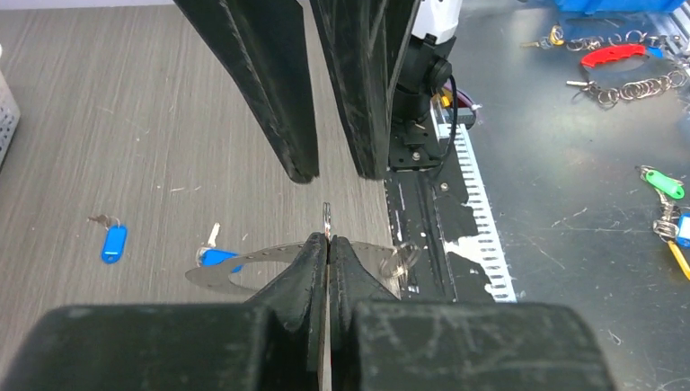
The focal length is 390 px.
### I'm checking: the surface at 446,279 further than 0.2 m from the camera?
yes

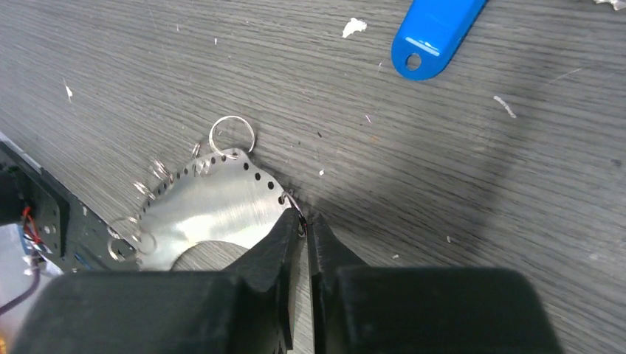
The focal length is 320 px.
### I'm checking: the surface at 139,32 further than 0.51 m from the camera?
no

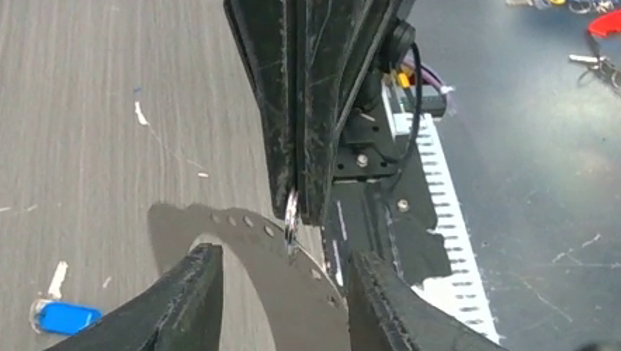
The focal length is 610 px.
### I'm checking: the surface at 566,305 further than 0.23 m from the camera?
yes

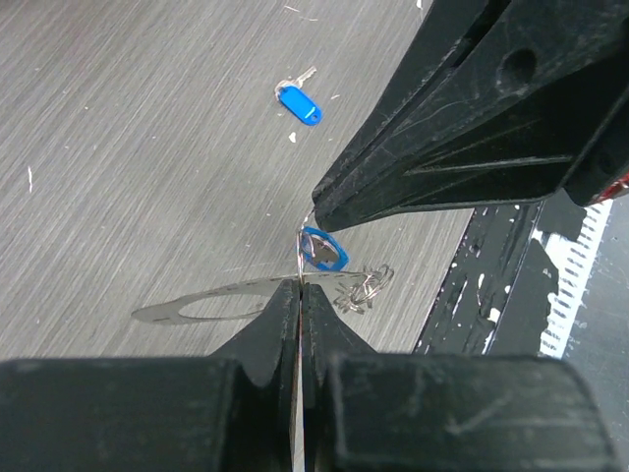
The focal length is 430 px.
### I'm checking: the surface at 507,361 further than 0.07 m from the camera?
no

